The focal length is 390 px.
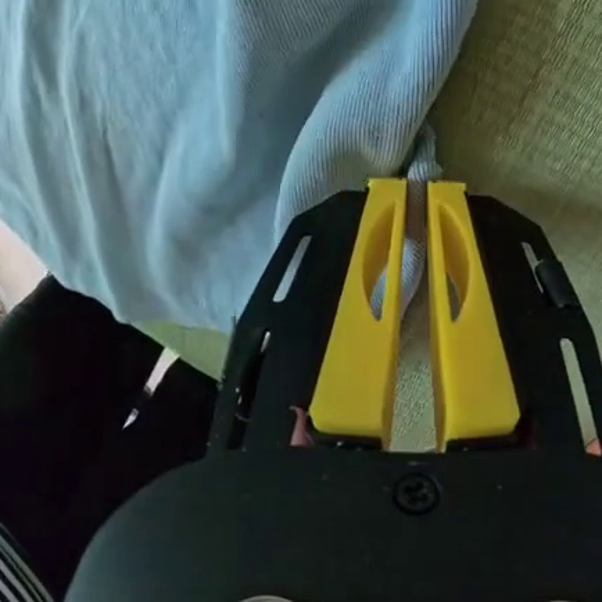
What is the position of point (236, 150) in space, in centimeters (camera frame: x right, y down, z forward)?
(-2.8, -5.8, 15.0)

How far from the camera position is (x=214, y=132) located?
0.153 meters

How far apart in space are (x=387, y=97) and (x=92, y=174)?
0.186 m

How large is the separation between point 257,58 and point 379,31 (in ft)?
0.146

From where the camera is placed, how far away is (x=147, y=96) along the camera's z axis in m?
0.168

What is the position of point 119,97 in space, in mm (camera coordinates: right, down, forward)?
(-99, -94, 177)

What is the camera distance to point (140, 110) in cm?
17.5

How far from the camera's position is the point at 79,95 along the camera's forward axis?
0.616ft

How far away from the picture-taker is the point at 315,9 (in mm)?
103

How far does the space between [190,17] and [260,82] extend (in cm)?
4.9

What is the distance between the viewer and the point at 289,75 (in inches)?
4.88

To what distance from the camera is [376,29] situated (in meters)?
0.103

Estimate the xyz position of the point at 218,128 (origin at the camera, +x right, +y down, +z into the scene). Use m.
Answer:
(-0.037, -0.067, 0.150)

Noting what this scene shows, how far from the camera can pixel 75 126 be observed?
199 millimetres

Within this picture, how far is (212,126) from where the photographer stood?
0.153 metres
